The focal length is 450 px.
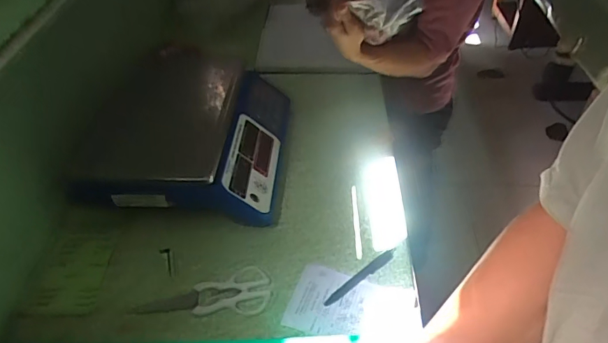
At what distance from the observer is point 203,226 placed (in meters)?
0.720

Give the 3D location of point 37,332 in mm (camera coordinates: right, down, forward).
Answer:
(-366, 220, 614)

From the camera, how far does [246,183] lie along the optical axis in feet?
2.368

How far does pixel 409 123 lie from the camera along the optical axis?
3.574 ft

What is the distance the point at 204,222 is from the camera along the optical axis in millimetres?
720

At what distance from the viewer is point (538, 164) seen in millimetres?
2221

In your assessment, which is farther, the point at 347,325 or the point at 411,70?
the point at 411,70

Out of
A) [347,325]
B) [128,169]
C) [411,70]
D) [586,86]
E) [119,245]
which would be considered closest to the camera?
[347,325]

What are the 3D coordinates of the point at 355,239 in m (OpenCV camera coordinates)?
(0.082, 0.109, 0.714)

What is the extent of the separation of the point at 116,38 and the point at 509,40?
223.1cm

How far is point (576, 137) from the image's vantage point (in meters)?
0.357

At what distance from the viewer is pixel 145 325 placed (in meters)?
0.621

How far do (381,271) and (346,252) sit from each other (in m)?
0.060

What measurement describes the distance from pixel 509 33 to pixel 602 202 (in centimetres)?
246.8

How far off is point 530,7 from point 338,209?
7.102 feet

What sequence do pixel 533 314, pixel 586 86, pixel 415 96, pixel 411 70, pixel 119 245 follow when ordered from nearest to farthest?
pixel 533 314
pixel 119 245
pixel 411 70
pixel 415 96
pixel 586 86

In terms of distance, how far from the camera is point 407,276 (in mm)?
657

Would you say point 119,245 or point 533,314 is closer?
point 533,314

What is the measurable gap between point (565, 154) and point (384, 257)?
360mm

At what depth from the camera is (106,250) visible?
717mm

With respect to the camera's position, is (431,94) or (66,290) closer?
(66,290)

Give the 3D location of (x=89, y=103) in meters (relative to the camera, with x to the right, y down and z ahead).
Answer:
(-0.500, -0.159, 1.042)

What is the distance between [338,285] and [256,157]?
257 mm
